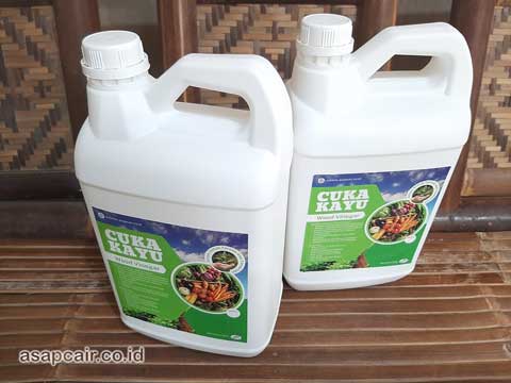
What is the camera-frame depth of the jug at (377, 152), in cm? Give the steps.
Edges: (346, 17), (346, 289)
Physical size across the line of sight ~ 32.0 cm
Size in pixels = 289 - 17 = 272 px
Focal length ~ 400 px
Distance from the camera = focal length * physical size / size in pixels = 400 * 32.0 / 272 = 47.1 cm
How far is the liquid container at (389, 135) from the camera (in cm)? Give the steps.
Edges: (346, 17), (346, 289)
Physical size across the line of sight ~ 32.0 cm
Size in pixels = 289 - 17 = 272 px
Distance from the camera = focal length * physical size / size in pixels = 400 * 32.0 / 272 = 47.1 cm
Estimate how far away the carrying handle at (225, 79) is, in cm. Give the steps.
Edges: (149, 88), (292, 140)
Physical size across the line of sight ~ 12.5 cm
Size in pixels = sqrt((292 - 149)**2 + (140 - 88)**2) = 152 px
Distance from the camera = focal length * physical size / size in pixels = 400 * 12.5 / 152 = 32.9 cm
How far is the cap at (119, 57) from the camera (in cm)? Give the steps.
Edges: (80, 59), (148, 59)
Physical size across the line of sight ~ 5.6 cm
Size in pixels = 148 - 80 = 68 px
Distance from the camera = focal length * physical size / size in pixels = 400 * 5.6 / 68 = 32.9 cm
